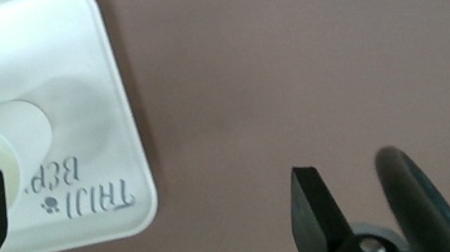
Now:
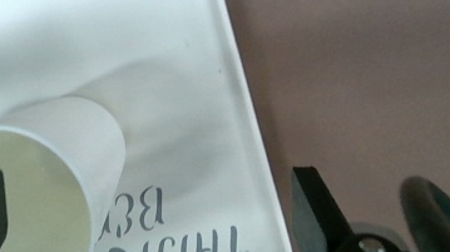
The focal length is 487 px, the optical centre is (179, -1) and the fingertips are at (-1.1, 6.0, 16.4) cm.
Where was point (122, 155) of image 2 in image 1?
[49, 138]
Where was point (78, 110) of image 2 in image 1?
[20, 110]
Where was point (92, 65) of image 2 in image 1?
[28, 80]
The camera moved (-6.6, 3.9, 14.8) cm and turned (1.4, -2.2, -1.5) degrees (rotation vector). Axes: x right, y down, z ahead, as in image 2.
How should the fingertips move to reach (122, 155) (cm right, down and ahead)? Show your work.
Match in image 1: (49, 138)
Lens distortion: small
Corrected for the turn = (49, 138) rotated by (-1.4, 2.2, 1.5) degrees = (64, 146)
Parallax in x = 64 − 122 = -58 px
Pixels from centre = 64 − 179 = -115 px
Depth = (focal length × move right − pixels from centre × move ahead) / parallax = (487 × (-6.6) − (-115) × 14.8) / (-58) = (-3214.2 − (-1702)) / (-58) = -1512.2 / (-58) = 26.1 cm
Right of the camera = (x − centre x) × depth / focal length = (122 − 179) × 26.1 / 487 = -3.1 cm
Down from the camera = (y − centre y) × depth / focal length = (155 − (-1)) × 26.1 / 487 = 8.4 cm
From the fingertips = (right, down, depth) − fingertips = (-3.1, 8.4, 26.1) − (-1.1, 6.0, 16.4) = (-2.0, 2.4, 9.7) cm
Would the fingertips close on that exact spot? no
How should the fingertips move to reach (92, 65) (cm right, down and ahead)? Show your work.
Match in image 1: (28, 80)
Lens distortion: small
Corrected for the turn = (28, 80) rotated by (-1.4, 2.2, 1.5) degrees = (45, 88)
Parallax in x = 45 − 92 = -47 px
Pixels from centre = 45 − 179 = -134 px
Depth = (focal length × move right − pixels from centre × move ahead) / parallax = (487 × (-6.6) − (-134) × 14.8) / (-47) = (-3214.2 − (-1983.2)) / (-47) = -1231 / (-47) = 26.2 cm
Right of the camera = (x − centre x) × depth / focal length = (92 − 179) × 26.2 / 487 = -4.7 cm
Down from the camera = (y − centre y) × depth / focal length = (65 − (-1)) × 26.2 / 487 = 3.6 cm
From the fingertips = (right, down, depth) − fingertips = (-4.7, 3.6, 26.2) − (-1.1, 6.0, 16.4) = (-3.6, -2.4, 9.8) cm
Would the fingertips close on that exact spot? no
